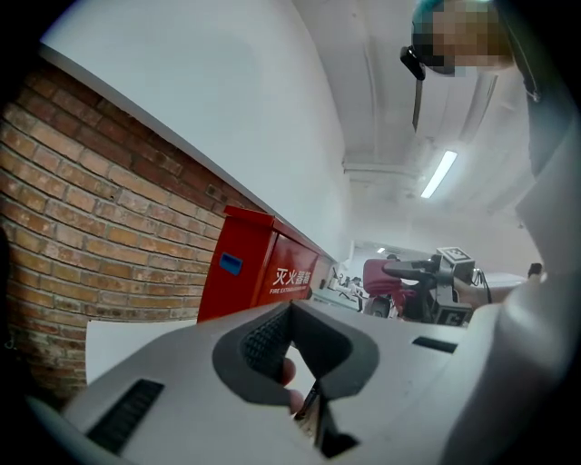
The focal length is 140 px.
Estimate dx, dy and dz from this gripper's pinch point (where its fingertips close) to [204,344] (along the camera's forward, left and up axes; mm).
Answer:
(-62, 48, 1)

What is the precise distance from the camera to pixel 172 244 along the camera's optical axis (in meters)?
0.44

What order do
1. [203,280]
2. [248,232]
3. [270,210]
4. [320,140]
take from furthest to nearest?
[320,140] → [270,210] → [203,280] → [248,232]

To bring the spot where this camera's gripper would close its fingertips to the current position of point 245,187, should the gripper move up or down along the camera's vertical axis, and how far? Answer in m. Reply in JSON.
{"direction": "up", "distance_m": 0.246}

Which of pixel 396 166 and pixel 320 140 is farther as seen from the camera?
pixel 396 166

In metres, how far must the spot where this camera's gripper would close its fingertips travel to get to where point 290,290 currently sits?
0.31

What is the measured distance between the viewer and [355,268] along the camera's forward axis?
158.79 inches

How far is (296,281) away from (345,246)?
124.43 inches

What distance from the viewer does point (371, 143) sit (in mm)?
1674

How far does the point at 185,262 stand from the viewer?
49.8cm

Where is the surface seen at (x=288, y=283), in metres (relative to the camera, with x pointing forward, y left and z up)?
(0.378, 0.003, -0.144)

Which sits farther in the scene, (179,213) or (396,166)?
(396,166)

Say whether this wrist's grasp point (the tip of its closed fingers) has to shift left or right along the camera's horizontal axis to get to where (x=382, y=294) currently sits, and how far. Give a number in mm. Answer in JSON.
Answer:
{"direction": "right", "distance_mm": 188}

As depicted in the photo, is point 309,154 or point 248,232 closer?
point 248,232

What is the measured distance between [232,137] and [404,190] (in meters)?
3.15

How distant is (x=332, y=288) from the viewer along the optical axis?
9.837 feet

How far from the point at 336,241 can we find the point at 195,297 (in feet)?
7.19

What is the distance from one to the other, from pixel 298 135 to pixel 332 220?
1.29 m

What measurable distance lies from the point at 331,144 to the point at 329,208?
74.5cm

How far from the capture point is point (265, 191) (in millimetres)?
650

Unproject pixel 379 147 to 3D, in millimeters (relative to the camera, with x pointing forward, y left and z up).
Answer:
(1690, -1402, 1330)

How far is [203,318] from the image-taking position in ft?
1.00

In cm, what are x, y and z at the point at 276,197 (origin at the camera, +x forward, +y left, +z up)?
(73.1, 6.9, 19.6)

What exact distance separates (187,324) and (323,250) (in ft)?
5.40

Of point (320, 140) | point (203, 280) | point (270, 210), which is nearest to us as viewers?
point (203, 280)

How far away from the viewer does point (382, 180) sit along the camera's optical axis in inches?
88.72

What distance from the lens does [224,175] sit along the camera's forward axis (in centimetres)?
48.7
